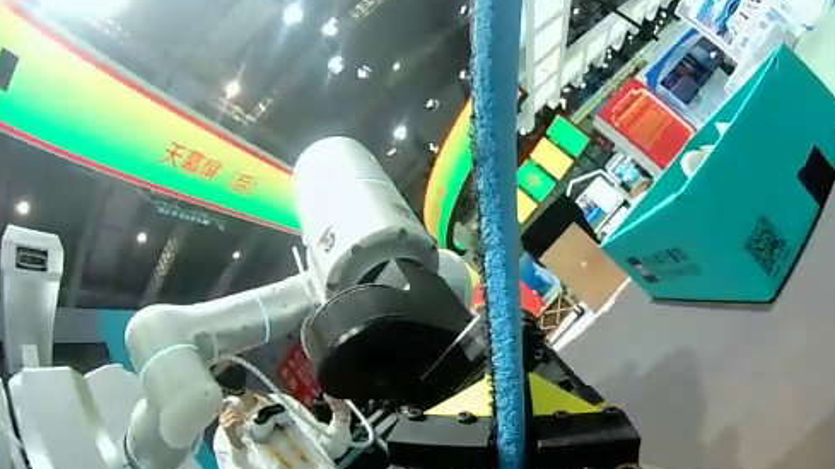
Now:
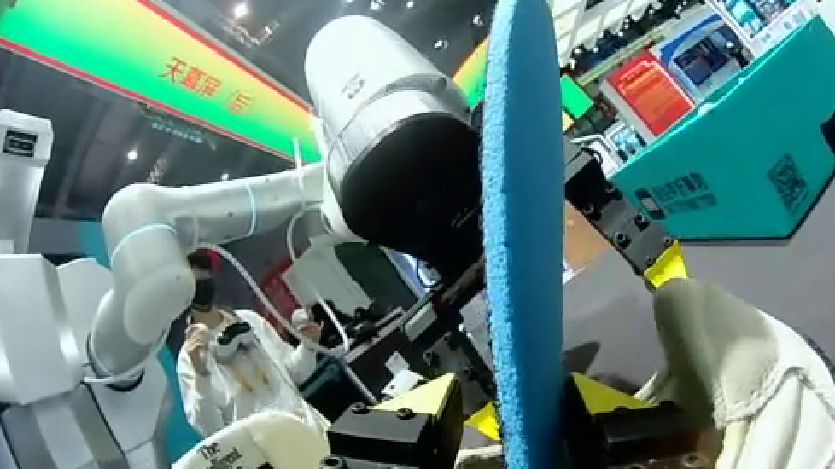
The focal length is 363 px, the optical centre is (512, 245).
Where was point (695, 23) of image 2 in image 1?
[675, 41]
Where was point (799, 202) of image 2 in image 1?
[781, 262]
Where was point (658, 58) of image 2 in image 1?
[645, 84]
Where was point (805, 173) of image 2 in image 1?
[783, 231]
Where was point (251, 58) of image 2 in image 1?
[248, 137]
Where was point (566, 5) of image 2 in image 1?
[547, 47]
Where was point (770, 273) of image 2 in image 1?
[755, 344]
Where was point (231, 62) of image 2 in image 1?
[229, 143]
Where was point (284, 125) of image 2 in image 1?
[287, 202]
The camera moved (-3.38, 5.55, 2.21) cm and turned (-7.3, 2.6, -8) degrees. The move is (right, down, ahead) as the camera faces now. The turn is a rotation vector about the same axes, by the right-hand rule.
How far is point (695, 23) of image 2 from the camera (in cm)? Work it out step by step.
Same point in image 1: (675, 41)
Lens distortion: too large to triangulate
Depth ≈ 641.7 cm
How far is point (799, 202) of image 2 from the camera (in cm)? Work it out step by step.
Same point in image 1: (781, 262)
Lens distortion: too large to triangulate
Depth ≈ 26.2 cm
